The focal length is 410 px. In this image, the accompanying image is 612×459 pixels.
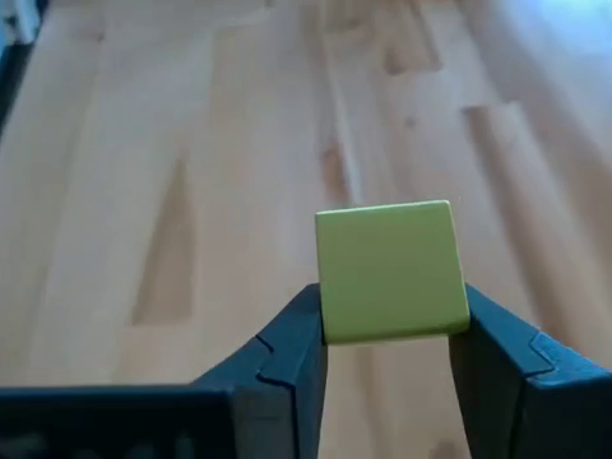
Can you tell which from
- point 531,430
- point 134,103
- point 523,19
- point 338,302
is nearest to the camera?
point 531,430

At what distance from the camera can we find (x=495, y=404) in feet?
0.225

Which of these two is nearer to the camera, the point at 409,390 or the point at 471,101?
the point at 409,390

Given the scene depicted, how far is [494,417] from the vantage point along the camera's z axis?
2.73 inches

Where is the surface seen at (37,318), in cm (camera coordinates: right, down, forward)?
(-14.0, 4.7, 23.0)

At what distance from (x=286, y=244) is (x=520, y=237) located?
0.138 meters

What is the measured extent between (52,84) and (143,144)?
10.2 centimetres

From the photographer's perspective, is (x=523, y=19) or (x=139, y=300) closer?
(x=139, y=300)

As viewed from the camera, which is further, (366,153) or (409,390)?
(366,153)

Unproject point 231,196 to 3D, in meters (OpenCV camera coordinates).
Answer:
(-0.045, -0.020, 0.262)

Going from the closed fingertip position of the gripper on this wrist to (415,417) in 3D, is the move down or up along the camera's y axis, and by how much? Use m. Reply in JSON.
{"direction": "down", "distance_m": 0.070}

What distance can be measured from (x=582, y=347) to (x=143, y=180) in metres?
0.272

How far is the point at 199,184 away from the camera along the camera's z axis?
0.881 feet

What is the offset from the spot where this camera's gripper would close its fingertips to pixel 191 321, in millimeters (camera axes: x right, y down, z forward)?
(-80, 30, 115)

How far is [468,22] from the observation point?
33.7cm

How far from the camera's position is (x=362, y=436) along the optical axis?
189 millimetres

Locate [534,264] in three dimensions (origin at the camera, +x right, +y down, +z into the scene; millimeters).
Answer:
(131, 20, 225)

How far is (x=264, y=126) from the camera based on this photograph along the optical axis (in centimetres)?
29.0

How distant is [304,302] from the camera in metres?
0.093

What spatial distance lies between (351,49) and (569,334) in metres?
0.255

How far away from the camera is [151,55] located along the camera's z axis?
338mm

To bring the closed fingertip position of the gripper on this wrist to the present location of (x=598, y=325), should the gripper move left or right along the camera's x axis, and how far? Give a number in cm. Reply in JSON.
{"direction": "right", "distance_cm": 13.5}

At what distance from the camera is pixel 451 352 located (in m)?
0.088

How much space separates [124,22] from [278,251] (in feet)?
0.862

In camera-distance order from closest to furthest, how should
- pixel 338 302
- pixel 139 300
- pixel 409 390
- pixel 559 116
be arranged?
pixel 338 302
pixel 409 390
pixel 139 300
pixel 559 116

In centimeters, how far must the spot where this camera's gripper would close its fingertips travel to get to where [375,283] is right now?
2.5
